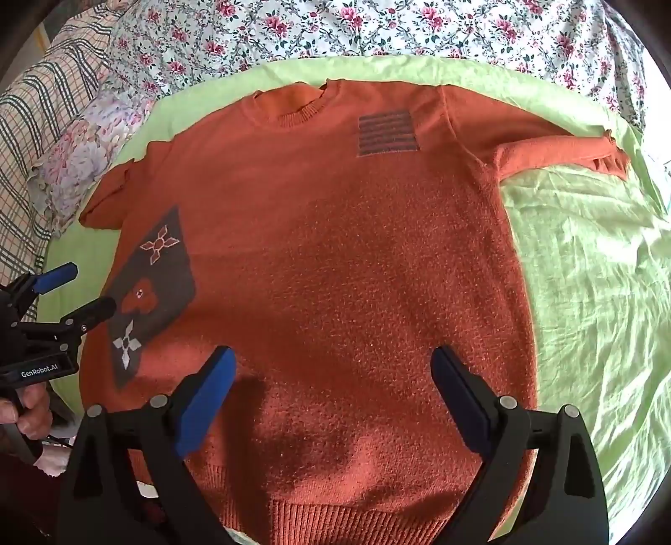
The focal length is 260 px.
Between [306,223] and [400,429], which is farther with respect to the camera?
[306,223]

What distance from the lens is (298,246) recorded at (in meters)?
0.23

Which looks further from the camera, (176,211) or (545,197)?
(176,211)

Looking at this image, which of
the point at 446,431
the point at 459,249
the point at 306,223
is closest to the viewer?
the point at 446,431

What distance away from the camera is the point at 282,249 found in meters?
0.23

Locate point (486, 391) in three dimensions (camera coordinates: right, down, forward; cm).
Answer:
(5.3, 4.0, 7.2)

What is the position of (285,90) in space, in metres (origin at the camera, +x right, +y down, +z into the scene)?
(-0.075, -0.293, 0.324)

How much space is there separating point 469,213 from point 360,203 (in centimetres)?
10.2

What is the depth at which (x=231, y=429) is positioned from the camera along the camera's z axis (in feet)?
0.48

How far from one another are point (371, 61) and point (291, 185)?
299 mm

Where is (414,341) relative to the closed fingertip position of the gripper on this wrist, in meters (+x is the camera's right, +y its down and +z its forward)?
(0.052, 0.006, 0.032)

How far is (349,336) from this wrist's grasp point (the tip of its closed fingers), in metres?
0.05

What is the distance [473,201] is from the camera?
202mm

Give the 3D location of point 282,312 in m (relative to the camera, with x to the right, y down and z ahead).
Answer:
(-0.040, 0.028, 0.200)

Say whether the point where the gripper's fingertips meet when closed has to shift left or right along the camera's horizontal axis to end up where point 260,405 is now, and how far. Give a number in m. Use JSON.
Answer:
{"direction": "left", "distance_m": 0.048}

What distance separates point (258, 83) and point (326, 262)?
1.361 ft

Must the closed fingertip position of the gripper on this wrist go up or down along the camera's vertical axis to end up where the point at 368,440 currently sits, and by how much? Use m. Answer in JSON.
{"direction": "down", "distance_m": 0.055}

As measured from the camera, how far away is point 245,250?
241mm

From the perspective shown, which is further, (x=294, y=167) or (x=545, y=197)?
(x=294, y=167)

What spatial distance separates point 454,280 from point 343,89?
1.064ft

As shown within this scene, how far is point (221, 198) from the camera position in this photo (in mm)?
282

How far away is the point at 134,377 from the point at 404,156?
37.2 cm

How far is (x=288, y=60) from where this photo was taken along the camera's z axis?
366 mm

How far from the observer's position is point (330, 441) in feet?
0.42

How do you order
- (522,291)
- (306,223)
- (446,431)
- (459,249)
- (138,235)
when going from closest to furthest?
(446,431) < (522,291) < (459,249) < (306,223) < (138,235)

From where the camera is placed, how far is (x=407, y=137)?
26.7 centimetres

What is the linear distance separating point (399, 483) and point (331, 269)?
16.5 centimetres
